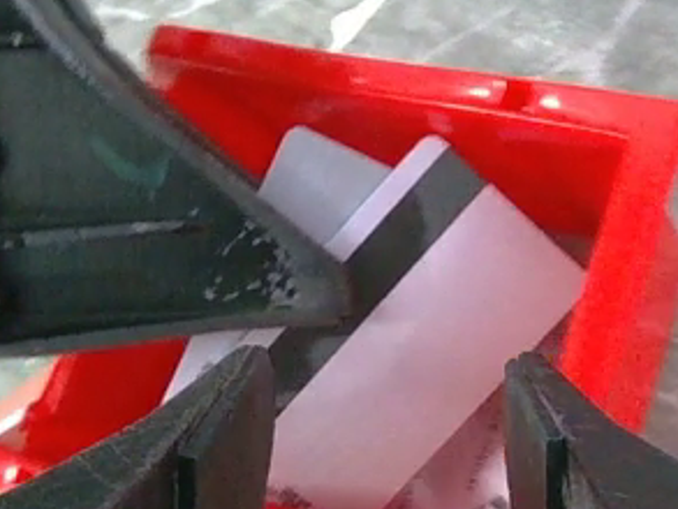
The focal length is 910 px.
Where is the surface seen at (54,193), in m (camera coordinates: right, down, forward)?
(-0.057, -0.012, 0.191)

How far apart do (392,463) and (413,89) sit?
0.092 metres

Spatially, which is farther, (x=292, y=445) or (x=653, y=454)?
(x=292, y=445)

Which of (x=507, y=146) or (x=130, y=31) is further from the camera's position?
(x=130, y=31)

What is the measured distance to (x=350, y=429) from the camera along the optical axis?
22.0cm

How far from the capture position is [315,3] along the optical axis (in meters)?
0.322

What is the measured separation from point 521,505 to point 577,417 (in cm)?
1.4

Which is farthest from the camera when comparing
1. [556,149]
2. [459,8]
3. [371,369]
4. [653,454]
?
[459,8]

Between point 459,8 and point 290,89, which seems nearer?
point 290,89

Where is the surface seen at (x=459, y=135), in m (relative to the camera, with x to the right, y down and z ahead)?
(0.027, -0.026, 0.201)

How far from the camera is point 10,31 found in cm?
18.0

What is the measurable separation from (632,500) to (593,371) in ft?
0.269

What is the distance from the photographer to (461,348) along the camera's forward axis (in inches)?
8.43

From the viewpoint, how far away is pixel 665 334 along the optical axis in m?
0.223

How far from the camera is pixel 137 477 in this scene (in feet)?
0.308

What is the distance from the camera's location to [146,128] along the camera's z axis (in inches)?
7.39

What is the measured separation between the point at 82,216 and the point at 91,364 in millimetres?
92

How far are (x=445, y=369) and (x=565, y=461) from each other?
0.405ft

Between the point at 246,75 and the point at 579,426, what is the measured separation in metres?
0.144

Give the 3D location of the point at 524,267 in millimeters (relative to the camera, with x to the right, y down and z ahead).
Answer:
(43, 3, 209)

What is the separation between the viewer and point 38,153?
0.618ft

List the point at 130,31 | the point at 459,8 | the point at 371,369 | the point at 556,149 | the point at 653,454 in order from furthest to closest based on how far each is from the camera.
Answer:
the point at 130,31
the point at 459,8
the point at 371,369
the point at 556,149
the point at 653,454

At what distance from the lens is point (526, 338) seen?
0.704 ft
